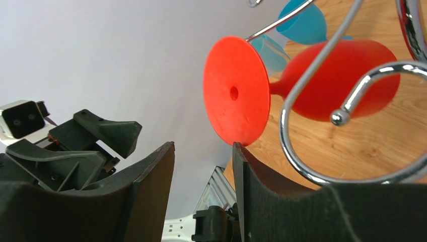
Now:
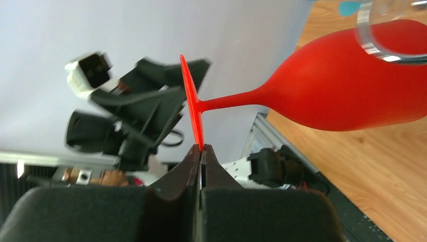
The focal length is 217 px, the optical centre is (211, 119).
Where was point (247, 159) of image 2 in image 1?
[193, 217]
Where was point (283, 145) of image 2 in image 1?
[235, 203]
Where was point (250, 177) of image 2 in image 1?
[193, 237]
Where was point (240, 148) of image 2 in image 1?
[195, 201]
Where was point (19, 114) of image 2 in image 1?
out of view
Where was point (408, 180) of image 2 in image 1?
out of view
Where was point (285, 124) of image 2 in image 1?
hidden
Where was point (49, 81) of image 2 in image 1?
out of view
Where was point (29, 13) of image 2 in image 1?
out of view
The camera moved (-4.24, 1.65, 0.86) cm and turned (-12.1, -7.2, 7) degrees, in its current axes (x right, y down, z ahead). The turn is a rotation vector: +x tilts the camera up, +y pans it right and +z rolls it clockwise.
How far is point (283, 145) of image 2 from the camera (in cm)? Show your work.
Same point in image 1: (235, 203)
Lens distortion: small
Without the rotation = (235, 203) rotated by (12.1, 7.2, -7) degrees = (268, 150)
Disparity in x = 268 − 283 = -15 px
Pixels from centre = 268 − 211 = 57 px
Depth = (focal length × move right − pixels from centre × move ahead) / disparity = (217 × (-4.24) − 57 × 0.86) / (-15) = (-920.08 − 49.02) / (-15) = -969.1 / (-15) = 64.6 cm
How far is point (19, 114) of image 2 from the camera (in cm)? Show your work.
Same point in image 1: out of view, so can't triangulate
Depth by eye ≈ 64.2 cm
